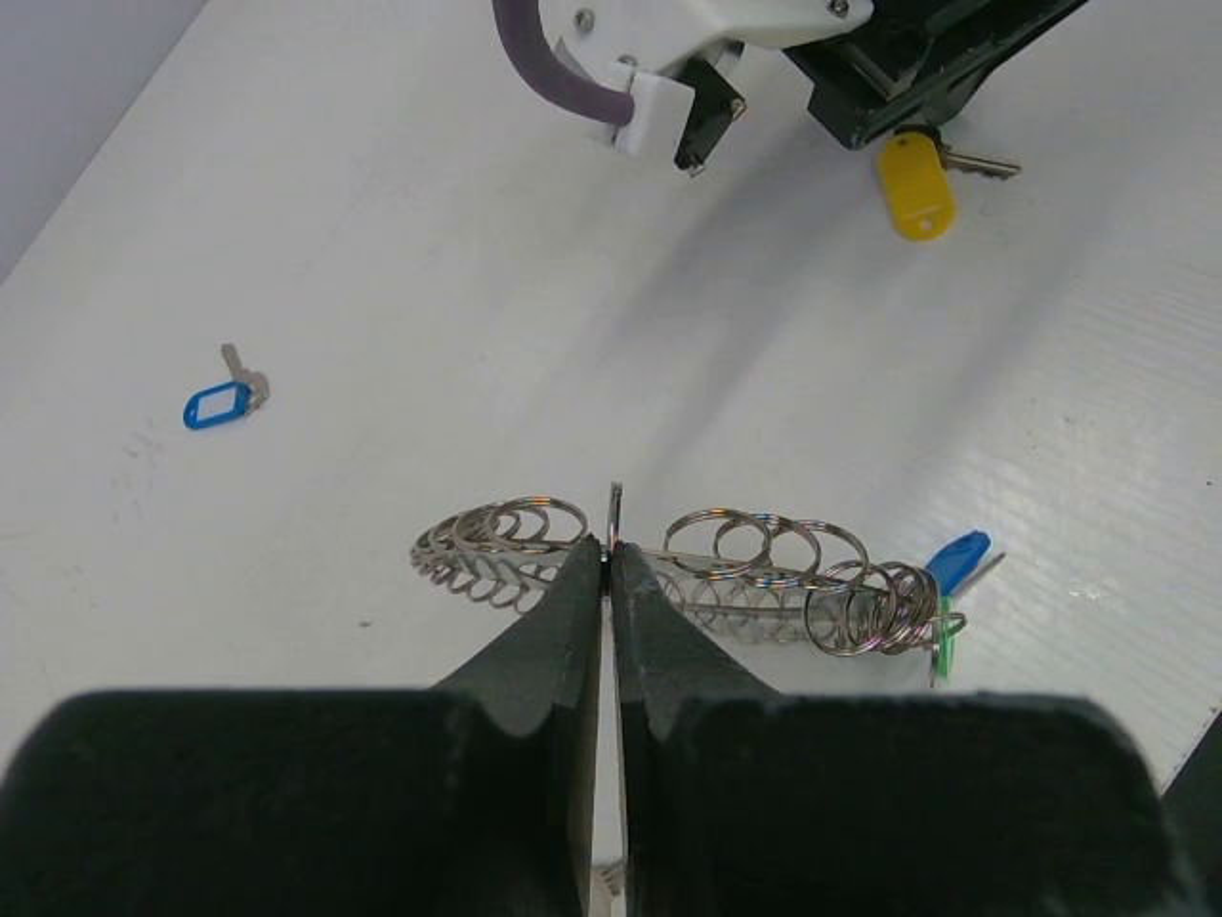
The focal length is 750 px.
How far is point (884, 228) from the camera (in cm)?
30.2
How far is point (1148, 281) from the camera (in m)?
0.262
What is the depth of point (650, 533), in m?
0.304
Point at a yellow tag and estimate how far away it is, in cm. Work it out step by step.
Location: (909, 163)
Opposite edges: (886, 197), (945, 177)
Size in the image = sqrt((945 - 886)^2 + (197 - 177)^2) = 62 px
True size: about 2.3 cm
Distance from the camera = focal length * true size / size in the image = 750 * 2.3 / 62 = 27.8 cm
